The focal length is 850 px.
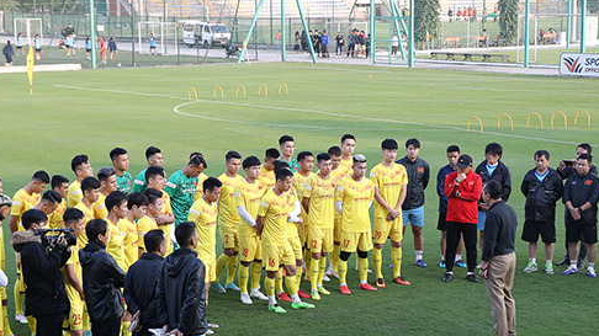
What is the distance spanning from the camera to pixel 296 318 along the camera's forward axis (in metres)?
11.0

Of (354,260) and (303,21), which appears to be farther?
(303,21)

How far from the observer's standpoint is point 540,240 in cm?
1495

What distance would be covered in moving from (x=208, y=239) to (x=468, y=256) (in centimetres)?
402

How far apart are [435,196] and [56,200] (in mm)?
10326

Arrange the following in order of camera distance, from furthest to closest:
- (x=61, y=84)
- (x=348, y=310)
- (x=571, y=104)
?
1. (x=61, y=84)
2. (x=571, y=104)
3. (x=348, y=310)

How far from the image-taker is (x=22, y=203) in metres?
10.8

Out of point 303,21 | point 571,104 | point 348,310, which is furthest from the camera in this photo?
point 303,21

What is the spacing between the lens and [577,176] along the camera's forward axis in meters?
12.8

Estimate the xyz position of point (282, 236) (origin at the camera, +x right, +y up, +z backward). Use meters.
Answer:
(-0.22, -0.91, -11.14)

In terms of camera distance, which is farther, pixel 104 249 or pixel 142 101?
pixel 142 101

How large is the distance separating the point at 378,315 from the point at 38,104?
94.1 ft

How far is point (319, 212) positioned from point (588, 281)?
165 inches

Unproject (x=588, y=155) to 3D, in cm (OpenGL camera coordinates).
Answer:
(440, 19, -1278)

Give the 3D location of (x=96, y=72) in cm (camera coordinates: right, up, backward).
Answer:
(-1332, 631, -5617)

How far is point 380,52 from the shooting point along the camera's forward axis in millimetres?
74908

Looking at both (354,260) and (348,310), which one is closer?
(348,310)

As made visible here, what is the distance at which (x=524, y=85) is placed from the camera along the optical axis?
42800mm

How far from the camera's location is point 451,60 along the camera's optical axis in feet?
205

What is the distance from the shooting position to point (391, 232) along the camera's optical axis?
12.5 meters

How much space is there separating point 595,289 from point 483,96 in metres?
26.3

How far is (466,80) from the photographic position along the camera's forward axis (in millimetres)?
46281

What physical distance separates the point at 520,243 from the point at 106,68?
48.5 m
